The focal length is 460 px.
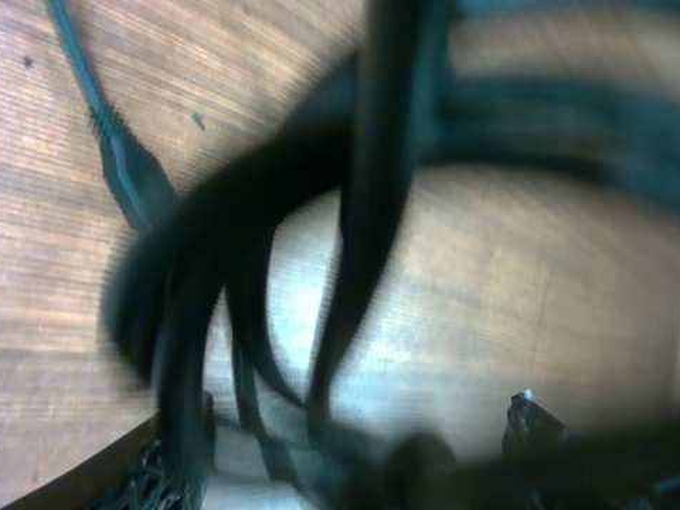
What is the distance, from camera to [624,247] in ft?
1.685

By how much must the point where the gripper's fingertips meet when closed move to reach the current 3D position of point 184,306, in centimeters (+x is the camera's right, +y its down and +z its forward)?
(-6.8, -1.3, 9.7)

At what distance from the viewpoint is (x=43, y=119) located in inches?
6.37

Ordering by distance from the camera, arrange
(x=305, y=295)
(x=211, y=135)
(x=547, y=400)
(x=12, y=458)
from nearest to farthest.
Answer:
(x=12, y=458) → (x=211, y=135) → (x=305, y=295) → (x=547, y=400)

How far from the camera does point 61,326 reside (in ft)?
0.553

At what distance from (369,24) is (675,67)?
0.483m

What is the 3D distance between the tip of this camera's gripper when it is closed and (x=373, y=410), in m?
0.185

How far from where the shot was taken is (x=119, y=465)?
0.212 ft

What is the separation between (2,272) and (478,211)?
27.3cm

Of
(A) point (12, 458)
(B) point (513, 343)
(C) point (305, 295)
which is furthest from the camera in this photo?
(B) point (513, 343)

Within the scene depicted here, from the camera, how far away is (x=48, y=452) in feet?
0.551

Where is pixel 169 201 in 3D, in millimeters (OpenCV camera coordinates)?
(-69, -21, 189)

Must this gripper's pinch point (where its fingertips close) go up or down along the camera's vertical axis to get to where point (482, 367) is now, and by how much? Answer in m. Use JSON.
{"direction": "down", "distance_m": 0.051}

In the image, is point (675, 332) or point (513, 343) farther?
point (675, 332)

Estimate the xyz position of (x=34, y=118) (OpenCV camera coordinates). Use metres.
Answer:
(-0.103, -0.046, 0.160)

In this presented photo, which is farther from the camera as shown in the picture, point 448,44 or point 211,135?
point 448,44

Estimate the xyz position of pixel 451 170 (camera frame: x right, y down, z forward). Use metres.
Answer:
(0.075, -0.056, 0.304)

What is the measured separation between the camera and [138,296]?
7.19 inches

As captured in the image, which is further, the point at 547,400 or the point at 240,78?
the point at 547,400

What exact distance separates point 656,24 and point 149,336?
1.890 ft

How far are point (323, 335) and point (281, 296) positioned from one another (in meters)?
0.034

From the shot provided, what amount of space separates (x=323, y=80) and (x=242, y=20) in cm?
4.7

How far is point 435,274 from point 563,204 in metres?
0.189

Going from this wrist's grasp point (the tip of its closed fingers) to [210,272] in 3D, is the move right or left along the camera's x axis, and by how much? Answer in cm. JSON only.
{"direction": "left", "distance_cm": 5.9}

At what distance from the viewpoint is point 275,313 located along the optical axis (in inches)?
8.81

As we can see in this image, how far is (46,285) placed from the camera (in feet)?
0.541

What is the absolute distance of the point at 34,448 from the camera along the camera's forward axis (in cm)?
16.5
